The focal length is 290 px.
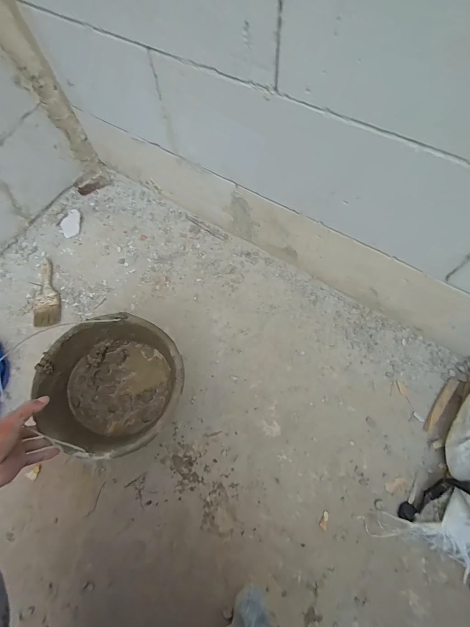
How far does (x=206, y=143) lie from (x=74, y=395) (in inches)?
22.86

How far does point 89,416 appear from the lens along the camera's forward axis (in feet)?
1.86

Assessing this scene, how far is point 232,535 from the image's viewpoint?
1.819ft

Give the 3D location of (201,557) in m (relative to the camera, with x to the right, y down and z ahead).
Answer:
(-0.062, 0.450, 0.544)

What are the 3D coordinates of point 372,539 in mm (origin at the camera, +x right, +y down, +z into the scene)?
(250, 409, 533)

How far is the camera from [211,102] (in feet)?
1.82

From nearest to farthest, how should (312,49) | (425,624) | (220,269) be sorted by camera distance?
(312,49)
(425,624)
(220,269)

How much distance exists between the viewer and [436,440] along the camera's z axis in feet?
1.92

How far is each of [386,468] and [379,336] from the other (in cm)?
27.8

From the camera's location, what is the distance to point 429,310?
59.1 centimetres

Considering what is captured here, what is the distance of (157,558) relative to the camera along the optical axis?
0.54 metres

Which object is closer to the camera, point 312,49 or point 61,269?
point 312,49

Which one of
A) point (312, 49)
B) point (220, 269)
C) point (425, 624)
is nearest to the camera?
point (312, 49)

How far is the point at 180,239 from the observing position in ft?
2.72

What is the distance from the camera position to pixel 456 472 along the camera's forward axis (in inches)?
21.11

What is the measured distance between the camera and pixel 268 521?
56.1 cm

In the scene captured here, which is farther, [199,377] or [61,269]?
[61,269]

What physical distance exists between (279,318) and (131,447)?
425mm

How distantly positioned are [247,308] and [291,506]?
1.412ft

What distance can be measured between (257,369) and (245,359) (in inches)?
1.45

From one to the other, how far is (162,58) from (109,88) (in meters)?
0.25

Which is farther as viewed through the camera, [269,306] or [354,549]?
[269,306]

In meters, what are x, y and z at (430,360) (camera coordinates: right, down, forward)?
(0.441, 0.106, 0.662)
